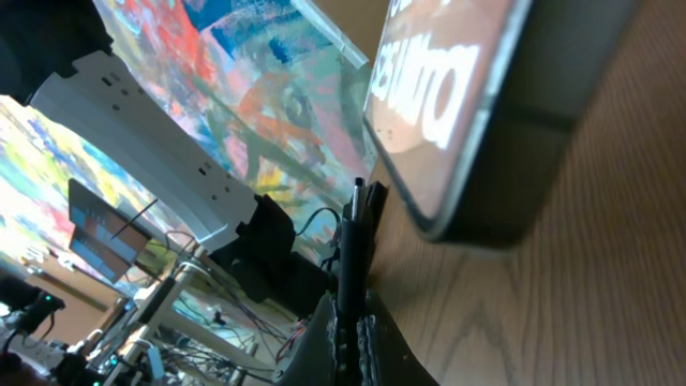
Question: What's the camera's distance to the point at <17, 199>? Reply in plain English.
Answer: Maybe 2.30 meters.

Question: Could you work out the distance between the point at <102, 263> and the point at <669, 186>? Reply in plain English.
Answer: It comes to 2.53 meters.

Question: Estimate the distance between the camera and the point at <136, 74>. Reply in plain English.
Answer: About 1.06 meters.

